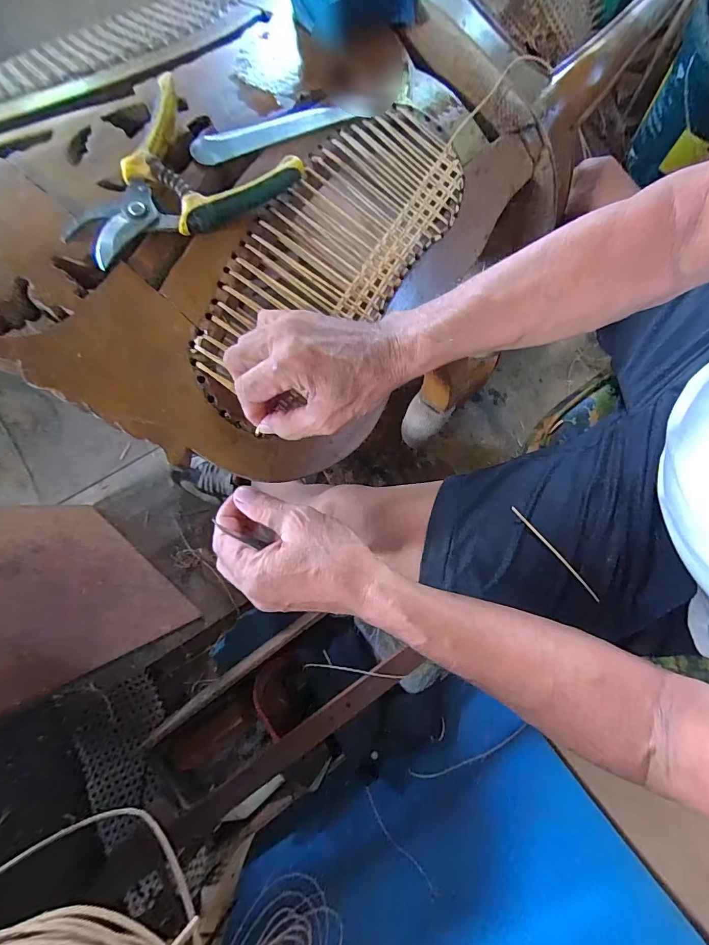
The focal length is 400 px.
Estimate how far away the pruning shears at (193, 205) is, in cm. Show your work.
Opposite edges: (173, 76), (65, 241)
Physical size parallel to the image plane ≈ 16.6 cm
Size in pixels = √((173 − 65)² + (241 − 76)²) = 197 px
Depth = focal length × physical size ÷ size in pixels = 400 × 16.6 ÷ 197 = 33.7 cm
